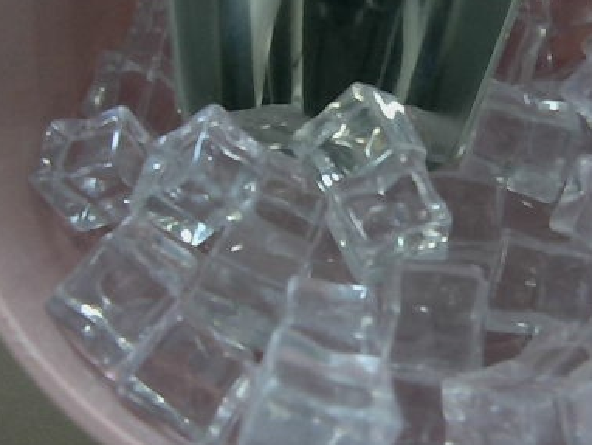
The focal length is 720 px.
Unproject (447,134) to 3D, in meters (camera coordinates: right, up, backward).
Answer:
(0.041, 0.024, -0.195)

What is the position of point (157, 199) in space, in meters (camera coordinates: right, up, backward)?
(-0.035, 0.006, -0.187)

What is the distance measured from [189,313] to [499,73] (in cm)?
10.6

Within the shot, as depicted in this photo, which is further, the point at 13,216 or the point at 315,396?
the point at 13,216

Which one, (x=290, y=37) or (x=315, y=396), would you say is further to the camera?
(x=290, y=37)

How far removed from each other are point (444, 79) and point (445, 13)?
17 millimetres

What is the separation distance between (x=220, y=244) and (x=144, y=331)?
2.7cm

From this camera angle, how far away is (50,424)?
0.734 ft

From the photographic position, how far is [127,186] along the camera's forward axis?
0.188 m

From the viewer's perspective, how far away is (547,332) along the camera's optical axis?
0.165 m

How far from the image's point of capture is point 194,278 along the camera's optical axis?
178mm

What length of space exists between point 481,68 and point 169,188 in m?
0.084

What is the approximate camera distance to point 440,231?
0.176m

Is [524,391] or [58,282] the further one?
[58,282]

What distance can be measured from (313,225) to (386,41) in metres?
0.052

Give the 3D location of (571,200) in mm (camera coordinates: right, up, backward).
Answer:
(72, 6, -183)

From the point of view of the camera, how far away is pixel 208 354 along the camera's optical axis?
0.167 meters

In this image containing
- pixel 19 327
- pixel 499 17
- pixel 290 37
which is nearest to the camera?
pixel 19 327

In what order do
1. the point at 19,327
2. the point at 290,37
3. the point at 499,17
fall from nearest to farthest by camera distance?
the point at 19,327, the point at 499,17, the point at 290,37

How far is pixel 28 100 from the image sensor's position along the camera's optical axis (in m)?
0.187

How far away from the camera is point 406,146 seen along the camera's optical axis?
18.0 centimetres

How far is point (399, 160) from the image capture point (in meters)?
0.179
